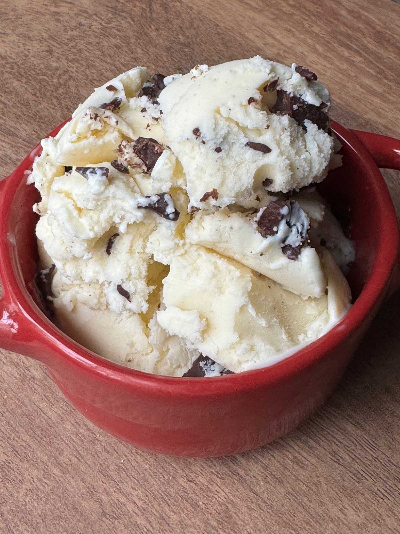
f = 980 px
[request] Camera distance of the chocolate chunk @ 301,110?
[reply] about 0.278 meters
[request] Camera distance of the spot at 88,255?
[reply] about 0.284 meters
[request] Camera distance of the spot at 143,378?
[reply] about 0.268 meters
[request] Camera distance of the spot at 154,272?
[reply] about 0.292 meters
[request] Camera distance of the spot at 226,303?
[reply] about 0.279 meters
